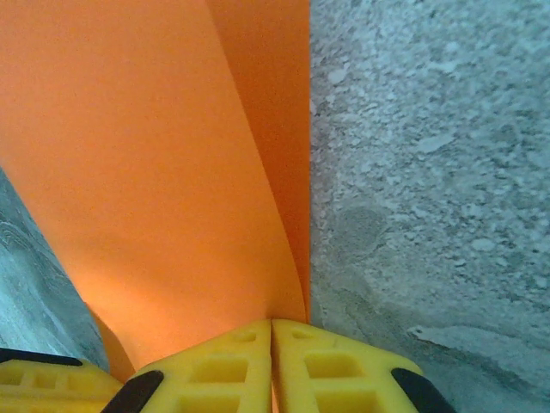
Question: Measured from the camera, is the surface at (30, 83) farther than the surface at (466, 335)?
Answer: yes

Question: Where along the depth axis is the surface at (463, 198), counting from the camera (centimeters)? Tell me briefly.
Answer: The depth is 6.1 cm.

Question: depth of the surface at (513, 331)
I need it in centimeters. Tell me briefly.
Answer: 6.2 cm, roughly.

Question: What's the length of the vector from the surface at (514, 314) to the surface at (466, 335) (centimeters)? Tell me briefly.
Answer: Around 1.0 cm.

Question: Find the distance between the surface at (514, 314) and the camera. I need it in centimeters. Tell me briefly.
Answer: It's about 6.1 cm away.

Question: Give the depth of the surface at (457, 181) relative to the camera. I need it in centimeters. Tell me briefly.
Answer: 6.0 cm or so.

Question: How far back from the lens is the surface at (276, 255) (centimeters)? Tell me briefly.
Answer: I'd estimate 8.4 cm.

